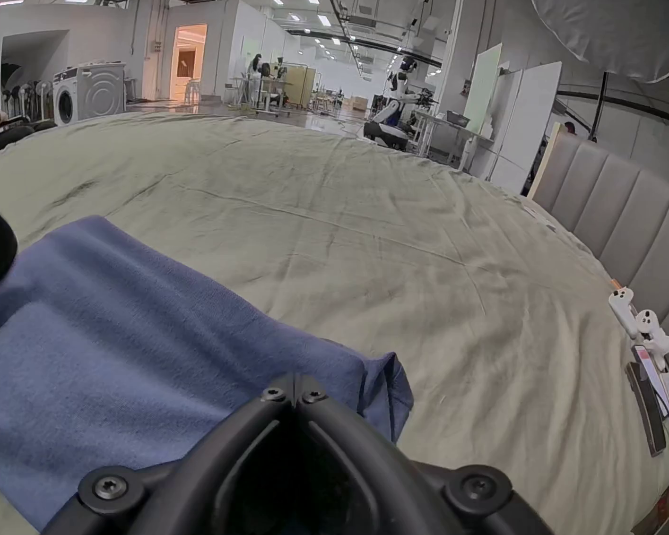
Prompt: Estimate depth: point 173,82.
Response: 16.9 feet.

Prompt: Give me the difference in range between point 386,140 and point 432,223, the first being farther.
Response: 11.2 feet.

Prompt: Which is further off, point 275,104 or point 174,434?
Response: Point 275,104.

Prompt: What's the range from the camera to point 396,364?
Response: 0.5 feet.

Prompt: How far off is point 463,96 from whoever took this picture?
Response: 14.7 feet.

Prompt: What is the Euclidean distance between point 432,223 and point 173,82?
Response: 26.6 feet.

